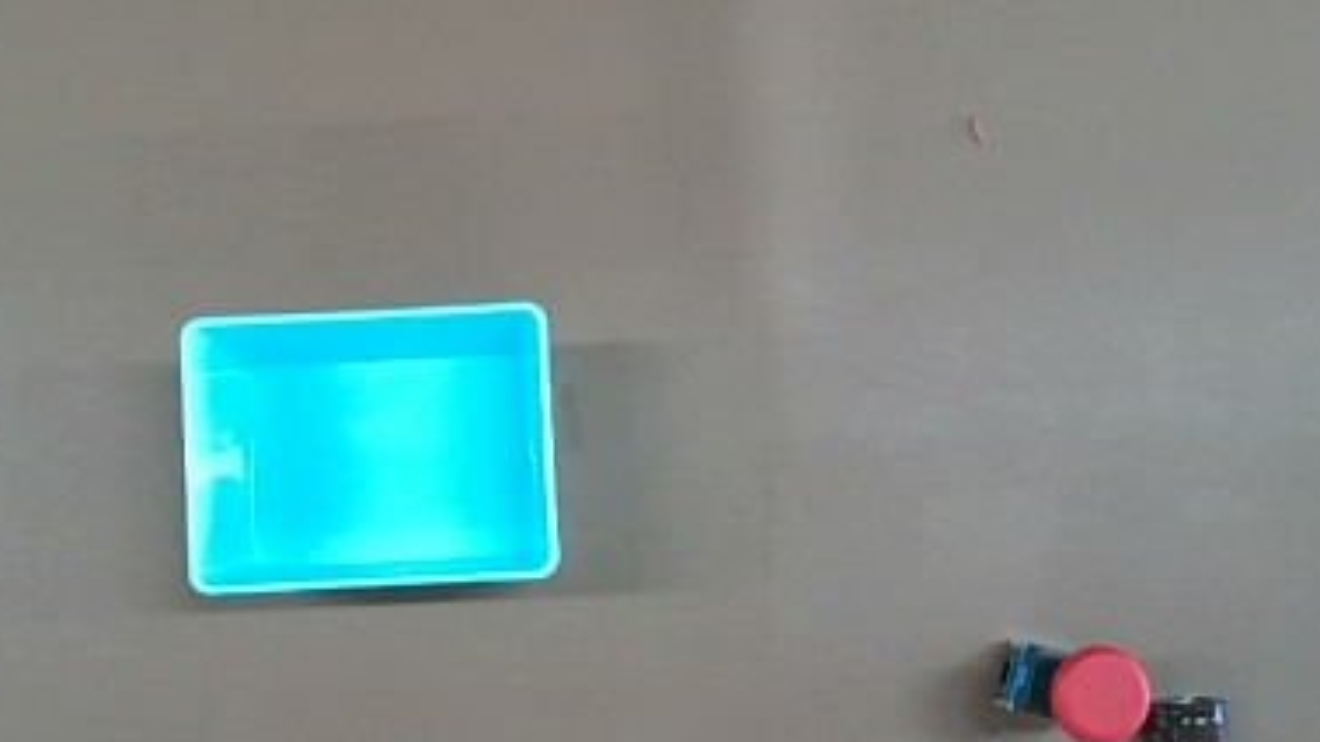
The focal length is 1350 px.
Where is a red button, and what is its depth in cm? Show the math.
Location: (1098, 694)
Endpoints: (1053, 694), (1151, 694)
Apparent span = 1151 − 1053 = 98 px
Real span ≈ 3.7 cm
Distance from the camera = focal length × real span / apparent span = 1350 × 3.7 / 98 = 51.0 cm
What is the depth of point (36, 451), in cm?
59.3
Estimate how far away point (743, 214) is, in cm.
59.9
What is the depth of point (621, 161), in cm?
59.9
